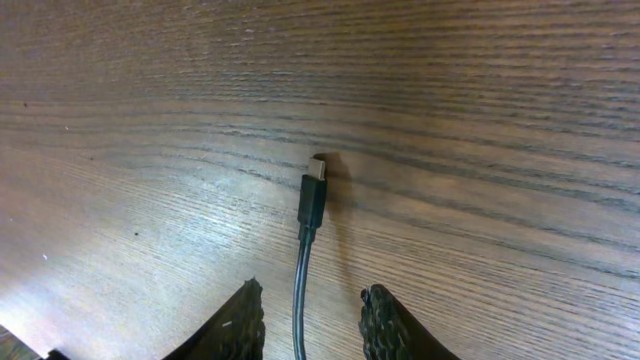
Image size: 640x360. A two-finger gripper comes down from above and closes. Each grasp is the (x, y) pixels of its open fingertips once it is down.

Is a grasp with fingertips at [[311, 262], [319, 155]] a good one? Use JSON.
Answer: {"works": false, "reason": "slips"}

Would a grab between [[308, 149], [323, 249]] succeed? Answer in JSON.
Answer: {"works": false, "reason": "slips"}

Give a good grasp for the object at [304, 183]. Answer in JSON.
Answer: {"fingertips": [[283, 201], [354, 220]]}

